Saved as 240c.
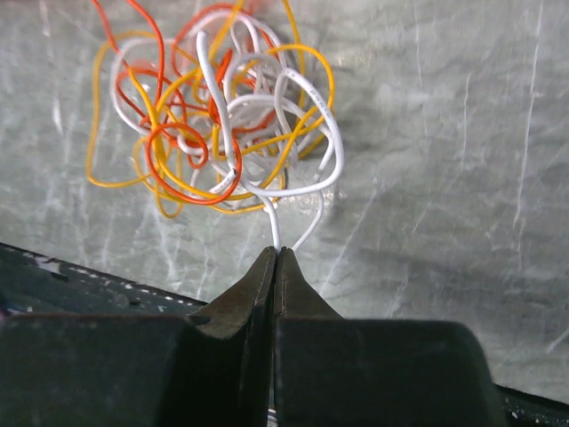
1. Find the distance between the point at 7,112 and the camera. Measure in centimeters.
About 27.1 cm
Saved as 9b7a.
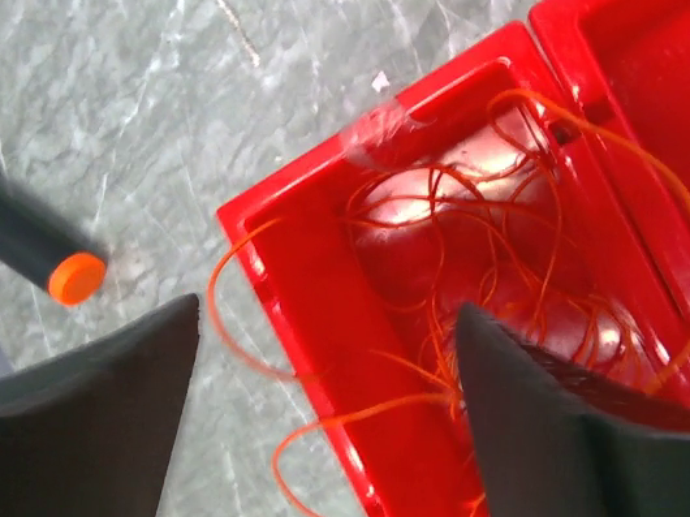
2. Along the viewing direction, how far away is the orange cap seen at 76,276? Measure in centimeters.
About 29.3 cm
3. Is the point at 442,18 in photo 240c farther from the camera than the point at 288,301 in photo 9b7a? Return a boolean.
False
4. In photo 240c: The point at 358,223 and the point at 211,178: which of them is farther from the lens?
The point at 211,178
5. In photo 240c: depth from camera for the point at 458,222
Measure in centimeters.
About 15.5 cm
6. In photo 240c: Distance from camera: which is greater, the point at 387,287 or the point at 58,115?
The point at 58,115
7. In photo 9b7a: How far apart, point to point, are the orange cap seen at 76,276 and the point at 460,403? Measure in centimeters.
About 22.3 cm
